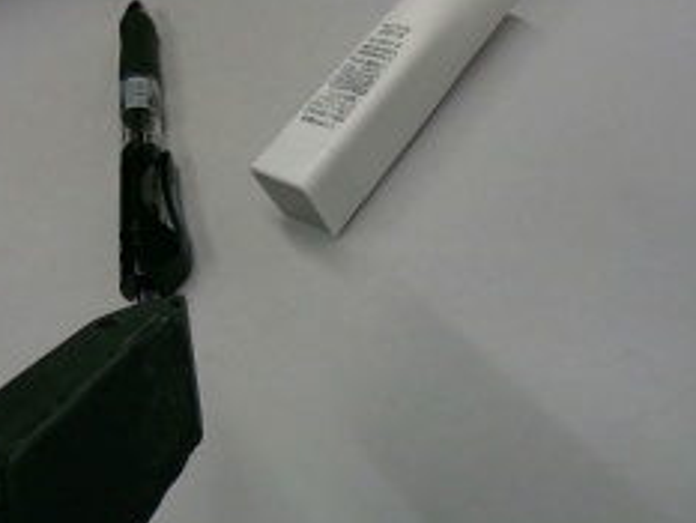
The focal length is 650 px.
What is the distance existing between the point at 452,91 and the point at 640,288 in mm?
79

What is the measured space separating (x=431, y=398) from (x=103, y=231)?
110mm

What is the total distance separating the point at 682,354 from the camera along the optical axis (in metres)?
0.110

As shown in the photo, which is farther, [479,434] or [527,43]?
[527,43]

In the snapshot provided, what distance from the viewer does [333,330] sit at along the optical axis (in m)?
0.142

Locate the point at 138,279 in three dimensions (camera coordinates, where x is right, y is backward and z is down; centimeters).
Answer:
(-4.7, -15.9, 0.4)

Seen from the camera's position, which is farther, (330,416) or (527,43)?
(527,43)

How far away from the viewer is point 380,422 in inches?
4.92

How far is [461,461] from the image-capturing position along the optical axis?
0.376 ft

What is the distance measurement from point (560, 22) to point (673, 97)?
4.4cm

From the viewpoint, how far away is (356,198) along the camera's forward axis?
0.511 ft

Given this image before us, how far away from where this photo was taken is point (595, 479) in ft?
0.341

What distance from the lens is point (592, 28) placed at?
6.62 inches

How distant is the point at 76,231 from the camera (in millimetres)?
194

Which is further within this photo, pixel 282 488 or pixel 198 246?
pixel 198 246

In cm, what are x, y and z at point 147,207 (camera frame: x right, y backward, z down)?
(-4.9, -17.3, -1.3)

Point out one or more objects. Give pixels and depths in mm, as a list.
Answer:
- black pen (144, 162): 184 mm
- tube (395, 79): 153 mm

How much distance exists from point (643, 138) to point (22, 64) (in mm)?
230
